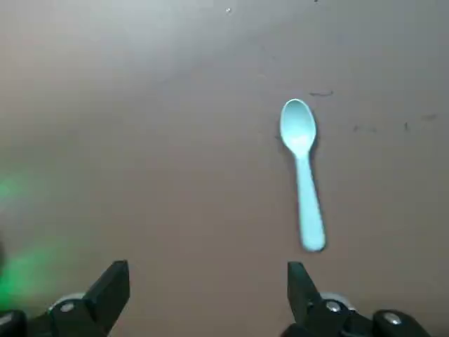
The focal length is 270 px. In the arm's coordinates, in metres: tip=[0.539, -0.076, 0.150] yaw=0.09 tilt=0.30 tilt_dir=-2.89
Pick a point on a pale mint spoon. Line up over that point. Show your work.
Pale mint spoon: at (298, 126)
Spot straight below the gripper: (257, 199)
Error right in the picture: about 0.041 m
Error up in the picture: about 0.078 m
Picture right, in the arm's axes = (cos(yaw), sin(yaw)) = (cos(0.09), sin(0.09)) = (0.996, 0.090)
Picture up, in the arm's axes = (-sin(yaw), cos(yaw)) = (-0.090, 0.996)
Move = error right * picture right + error up * picture up = 0.041 * (0.996, 0.090) + 0.078 * (-0.090, 0.996) = (0.034, 0.081) m
Target = tip + move = (0.539, -0.076) + (0.034, 0.081) = (0.573, 0.005) m
Distance to move = sqrt(0.034^2 + 0.081^2) = 0.088 m
Lined up already (within 0.02 m)? 0.088 >= 0.02, so no
